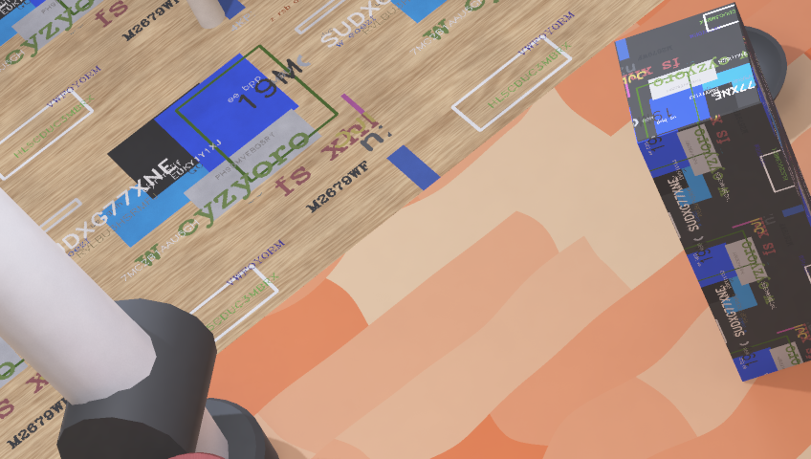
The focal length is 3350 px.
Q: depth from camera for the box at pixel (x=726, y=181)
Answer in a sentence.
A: I'd estimate 1.74 meters.
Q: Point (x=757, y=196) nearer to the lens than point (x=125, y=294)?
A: yes
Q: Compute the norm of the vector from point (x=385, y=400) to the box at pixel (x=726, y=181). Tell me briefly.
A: Just about 0.29 meters.
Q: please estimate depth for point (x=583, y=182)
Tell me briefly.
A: About 1.99 meters from the camera.
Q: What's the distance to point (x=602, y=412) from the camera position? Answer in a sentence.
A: It's 1.88 meters away.
